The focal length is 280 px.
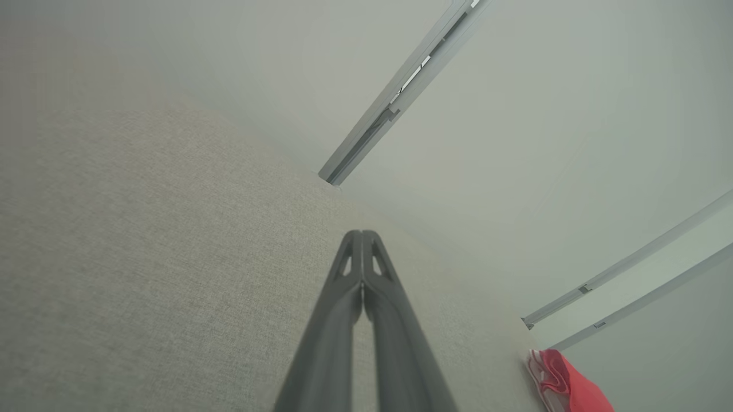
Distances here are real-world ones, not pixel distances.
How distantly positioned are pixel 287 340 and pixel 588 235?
42.94 inches

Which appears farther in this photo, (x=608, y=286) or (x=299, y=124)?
(x=608, y=286)

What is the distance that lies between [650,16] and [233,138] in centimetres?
91.0

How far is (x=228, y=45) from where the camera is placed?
59.4 cm

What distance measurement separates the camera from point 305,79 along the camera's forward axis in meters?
0.64

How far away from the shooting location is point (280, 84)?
644mm

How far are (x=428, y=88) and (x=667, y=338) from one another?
43.73 inches

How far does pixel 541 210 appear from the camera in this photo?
0.88 metres

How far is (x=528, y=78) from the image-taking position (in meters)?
0.66

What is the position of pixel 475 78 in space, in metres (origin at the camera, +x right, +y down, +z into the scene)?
(0.261, -0.340, 0.662)

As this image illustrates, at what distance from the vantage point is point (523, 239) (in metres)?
0.94

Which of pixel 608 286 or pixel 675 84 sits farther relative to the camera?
pixel 608 286

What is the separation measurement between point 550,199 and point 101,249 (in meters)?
1.00

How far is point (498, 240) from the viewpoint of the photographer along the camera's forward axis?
0.94 meters

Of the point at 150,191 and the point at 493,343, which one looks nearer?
the point at 150,191

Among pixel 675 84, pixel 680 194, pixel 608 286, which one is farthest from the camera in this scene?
pixel 608 286

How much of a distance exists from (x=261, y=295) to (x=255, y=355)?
0.156 ft

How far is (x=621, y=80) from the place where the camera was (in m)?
0.66

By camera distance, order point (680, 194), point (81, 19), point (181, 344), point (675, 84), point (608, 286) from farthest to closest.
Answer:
point (608, 286) → point (680, 194) → point (675, 84) → point (81, 19) → point (181, 344)

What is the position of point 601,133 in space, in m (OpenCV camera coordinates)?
(0.642, -0.236, 0.742)

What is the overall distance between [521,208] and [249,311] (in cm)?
88.0

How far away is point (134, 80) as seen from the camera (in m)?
0.32

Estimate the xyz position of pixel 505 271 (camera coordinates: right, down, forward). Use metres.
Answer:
(0.510, 0.191, 1.021)
